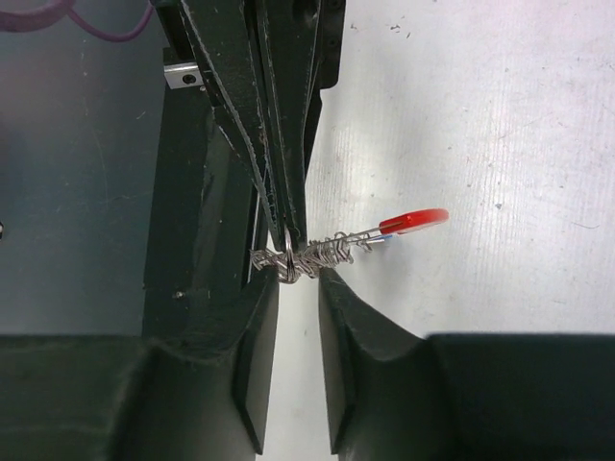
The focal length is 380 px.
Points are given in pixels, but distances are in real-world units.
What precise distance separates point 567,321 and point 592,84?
203mm

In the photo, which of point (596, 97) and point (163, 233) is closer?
point (596, 97)

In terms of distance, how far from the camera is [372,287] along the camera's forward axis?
37.6 cm

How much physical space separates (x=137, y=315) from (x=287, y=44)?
43.7 centimetres

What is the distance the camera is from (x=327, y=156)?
1.295 ft

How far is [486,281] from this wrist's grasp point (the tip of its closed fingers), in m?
0.257

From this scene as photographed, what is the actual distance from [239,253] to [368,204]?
153 millimetres

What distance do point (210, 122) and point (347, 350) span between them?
1.328ft

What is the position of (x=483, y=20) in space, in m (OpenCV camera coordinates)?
(0.165, -0.193, 0.347)

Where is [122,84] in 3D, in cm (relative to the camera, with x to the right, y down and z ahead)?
(-23.5, -18.7, 48.2)

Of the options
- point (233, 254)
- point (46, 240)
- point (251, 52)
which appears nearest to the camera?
point (251, 52)

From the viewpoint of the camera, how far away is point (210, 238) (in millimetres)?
436

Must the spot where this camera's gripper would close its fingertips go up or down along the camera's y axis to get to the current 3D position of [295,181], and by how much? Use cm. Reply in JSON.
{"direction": "up", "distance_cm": 3.5}

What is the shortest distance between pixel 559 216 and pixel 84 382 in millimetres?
379

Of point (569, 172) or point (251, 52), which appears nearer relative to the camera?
point (251, 52)

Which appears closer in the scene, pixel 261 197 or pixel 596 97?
pixel 261 197

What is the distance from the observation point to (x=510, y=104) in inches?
13.33

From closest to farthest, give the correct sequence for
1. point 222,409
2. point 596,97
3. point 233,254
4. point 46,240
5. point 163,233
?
point 222,409
point 596,97
point 233,254
point 163,233
point 46,240

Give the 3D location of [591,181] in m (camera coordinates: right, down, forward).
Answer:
(0.243, -0.040, 0.317)

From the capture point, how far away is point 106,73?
1.612 ft

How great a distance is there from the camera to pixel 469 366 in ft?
0.106

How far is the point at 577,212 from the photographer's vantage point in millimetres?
321

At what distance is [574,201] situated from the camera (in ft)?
1.054

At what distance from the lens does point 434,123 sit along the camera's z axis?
1.179ft

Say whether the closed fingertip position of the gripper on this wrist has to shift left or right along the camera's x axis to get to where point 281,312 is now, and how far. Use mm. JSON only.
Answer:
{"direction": "left", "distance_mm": 23}

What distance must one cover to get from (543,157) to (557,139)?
1.8 centimetres

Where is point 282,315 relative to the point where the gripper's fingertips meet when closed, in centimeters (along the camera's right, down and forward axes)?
(-2.2, 7.4, 25.8)
